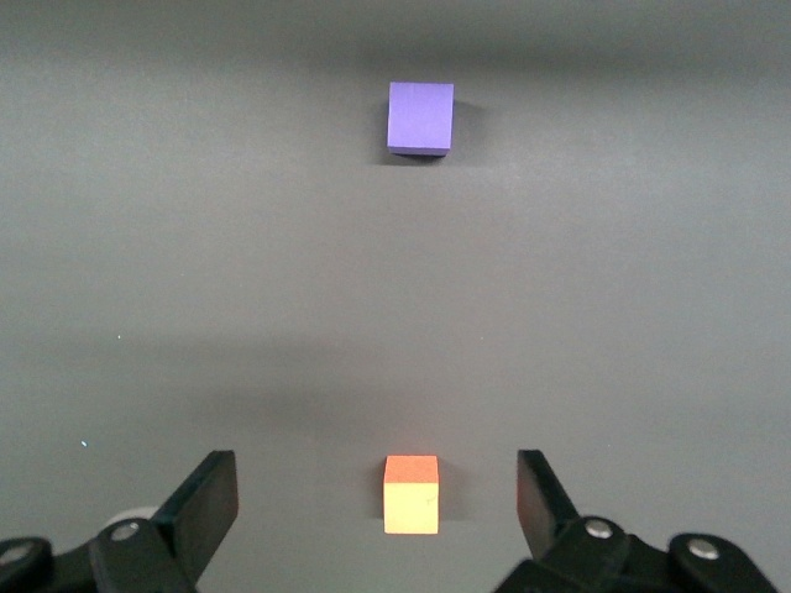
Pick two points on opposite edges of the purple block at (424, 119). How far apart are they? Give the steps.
Physical size ≈ 6.1 cm
Opposite edges: (389, 118), (453, 120)
Size in the image = √((453 − 389)² + (120 − 118)²) = 64 px
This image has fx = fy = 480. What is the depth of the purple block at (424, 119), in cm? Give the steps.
Distance = focal length × physical size ÷ size in the image = 480 × 6.1 ÷ 64 = 45.8 cm
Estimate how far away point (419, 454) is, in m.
0.575
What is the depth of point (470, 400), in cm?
56.1
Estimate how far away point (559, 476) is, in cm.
57.3
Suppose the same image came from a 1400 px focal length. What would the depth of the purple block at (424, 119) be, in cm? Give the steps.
Distance = focal length × physical size ÷ size in the image = 1400 × 6.1 ÷ 64 = 133.4 cm
